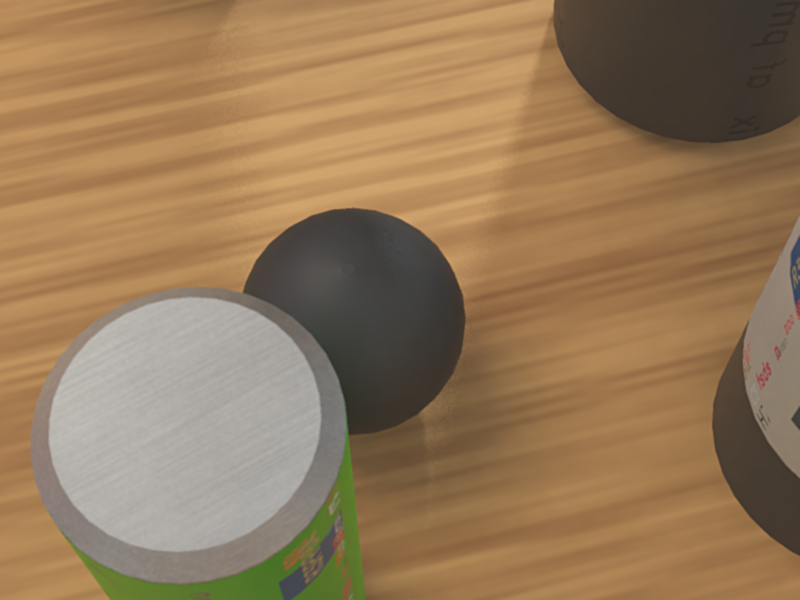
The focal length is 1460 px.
Q: Does the ball at (369,308) appear closer to the camera than the can at (200,453) in this picture?
A: no
Q: From this vantage point, how far off is the spot at (571,571) (centimeters)? No need to be exact. Reply in plain English.
A: Around 37 cm.
Q: Is the spot at (358,345) out past 50 cm from the camera?
A: no
Q: How far away does the spot at (225,32) sit from the point where this was shot (centimeters)? No need to be exact. Reply in plain English.
A: Around 44 cm.
